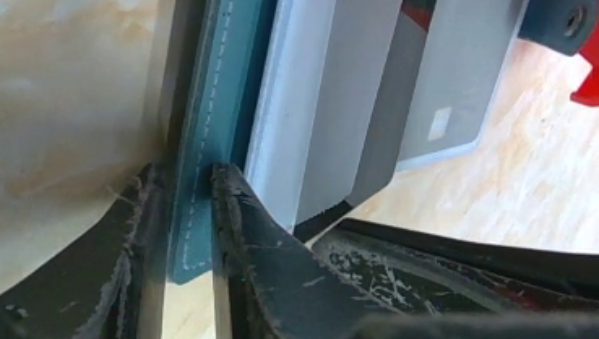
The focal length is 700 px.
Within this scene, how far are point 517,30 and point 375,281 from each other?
0.335 ft

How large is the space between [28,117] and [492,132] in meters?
0.238

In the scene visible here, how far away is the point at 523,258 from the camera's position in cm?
20.0

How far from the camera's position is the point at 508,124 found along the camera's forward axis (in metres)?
0.329

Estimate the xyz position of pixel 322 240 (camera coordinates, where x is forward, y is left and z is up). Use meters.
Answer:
(0.207, -0.006, -0.020)

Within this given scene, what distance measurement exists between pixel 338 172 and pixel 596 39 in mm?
127

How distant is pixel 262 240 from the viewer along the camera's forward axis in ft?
0.330

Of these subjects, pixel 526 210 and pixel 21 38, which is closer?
pixel 21 38

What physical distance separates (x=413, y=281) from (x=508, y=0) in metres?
0.095

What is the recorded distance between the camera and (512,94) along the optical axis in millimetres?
317

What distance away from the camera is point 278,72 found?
14.6 centimetres

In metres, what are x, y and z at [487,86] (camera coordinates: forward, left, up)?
(0.249, -0.063, 0.029)

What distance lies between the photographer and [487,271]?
0.197 metres

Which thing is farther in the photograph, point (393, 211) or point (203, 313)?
point (393, 211)

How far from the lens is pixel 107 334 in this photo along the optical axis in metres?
0.066

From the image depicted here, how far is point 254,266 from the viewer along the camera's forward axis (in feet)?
0.299

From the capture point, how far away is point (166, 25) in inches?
5.27

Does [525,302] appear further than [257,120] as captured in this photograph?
Yes

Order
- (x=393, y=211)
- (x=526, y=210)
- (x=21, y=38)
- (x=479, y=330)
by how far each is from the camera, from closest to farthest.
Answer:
(x=479, y=330)
(x=21, y=38)
(x=393, y=211)
(x=526, y=210)

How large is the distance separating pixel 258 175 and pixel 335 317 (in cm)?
8.2

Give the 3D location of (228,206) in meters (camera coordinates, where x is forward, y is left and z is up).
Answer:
(0.116, 0.012, -0.006)

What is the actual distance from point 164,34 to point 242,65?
0.018 m

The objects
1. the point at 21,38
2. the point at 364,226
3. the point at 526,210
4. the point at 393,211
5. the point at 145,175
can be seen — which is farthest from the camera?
the point at 526,210
